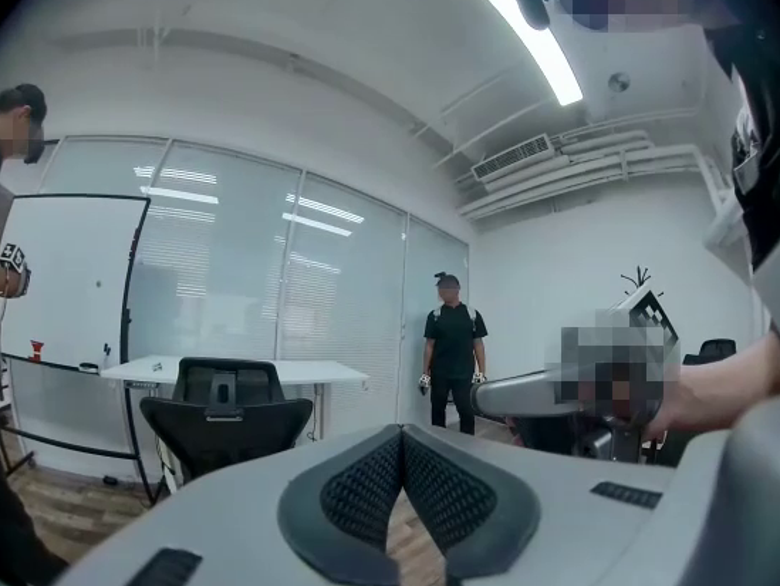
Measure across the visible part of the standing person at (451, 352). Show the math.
Actual span ≈ 56.2 cm
Opposite edges: (424, 351), (484, 355)
Span in pixels = √((484 − 424)² + (355 − 351)²) = 60 px
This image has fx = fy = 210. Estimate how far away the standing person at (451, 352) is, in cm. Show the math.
Depth = focal length × actual span / span in pixels = 210 × 56.2 / 60 = 196.7 cm
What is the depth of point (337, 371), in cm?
114.2
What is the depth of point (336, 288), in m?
1.613
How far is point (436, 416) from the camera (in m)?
1.864
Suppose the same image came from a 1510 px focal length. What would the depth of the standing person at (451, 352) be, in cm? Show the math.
Depth = focal length × actual span / span in pixels = 1510 × 56.2 / 60 = 1414.4 cm
